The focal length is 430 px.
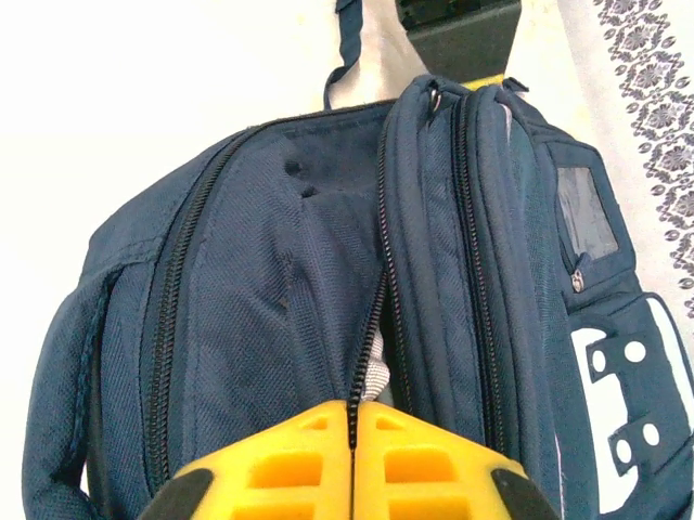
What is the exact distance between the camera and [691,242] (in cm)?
49.2

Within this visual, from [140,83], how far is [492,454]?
25.5 cm

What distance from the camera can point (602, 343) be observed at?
11.23 inches

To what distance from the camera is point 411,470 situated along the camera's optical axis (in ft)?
0.237

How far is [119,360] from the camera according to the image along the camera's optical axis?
0.119 metres

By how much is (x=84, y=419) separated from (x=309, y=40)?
11.65 inches

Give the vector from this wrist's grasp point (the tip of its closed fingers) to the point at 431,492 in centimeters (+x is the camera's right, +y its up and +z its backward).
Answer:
(1.1, 0.4, 3.4)

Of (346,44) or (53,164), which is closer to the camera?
(53,164)

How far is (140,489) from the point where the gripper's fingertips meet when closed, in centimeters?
6.2

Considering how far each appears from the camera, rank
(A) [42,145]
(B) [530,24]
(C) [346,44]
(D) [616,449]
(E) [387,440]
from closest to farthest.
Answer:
1. (E) [387,440]
2. (A) [42,145]
3. (D) [616,449]
4. (C) [346,44]
5. (B) [530,24]

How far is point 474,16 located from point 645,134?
1.489 ft

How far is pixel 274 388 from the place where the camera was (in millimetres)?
119

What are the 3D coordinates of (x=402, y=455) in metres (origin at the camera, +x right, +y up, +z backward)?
(0.009, -0.032, -0.071)

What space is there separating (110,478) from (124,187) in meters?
0.150

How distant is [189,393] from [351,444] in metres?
0.053

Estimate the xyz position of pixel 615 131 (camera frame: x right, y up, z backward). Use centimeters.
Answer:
(36.1, 17.9, -56.8)

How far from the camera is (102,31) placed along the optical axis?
0.233 m

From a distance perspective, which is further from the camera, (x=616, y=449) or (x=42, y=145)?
(x=616, y=449)

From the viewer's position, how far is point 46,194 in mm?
196

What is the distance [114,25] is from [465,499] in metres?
0.286

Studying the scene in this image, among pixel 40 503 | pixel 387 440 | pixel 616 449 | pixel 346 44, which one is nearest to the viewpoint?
pixel 387 440

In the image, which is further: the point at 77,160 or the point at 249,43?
the point at 249,43

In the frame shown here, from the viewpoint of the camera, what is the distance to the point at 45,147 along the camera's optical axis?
201mm

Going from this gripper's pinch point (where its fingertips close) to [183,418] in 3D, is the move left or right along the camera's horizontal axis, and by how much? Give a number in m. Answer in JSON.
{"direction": "left", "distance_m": 0.042}

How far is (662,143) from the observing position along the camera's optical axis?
0.524 meters

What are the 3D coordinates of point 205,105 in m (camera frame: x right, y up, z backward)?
(-0.085, 0.096, -0.255)

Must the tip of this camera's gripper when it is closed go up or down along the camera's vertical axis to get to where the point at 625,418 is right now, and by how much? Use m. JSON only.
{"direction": "down", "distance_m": 0.066}
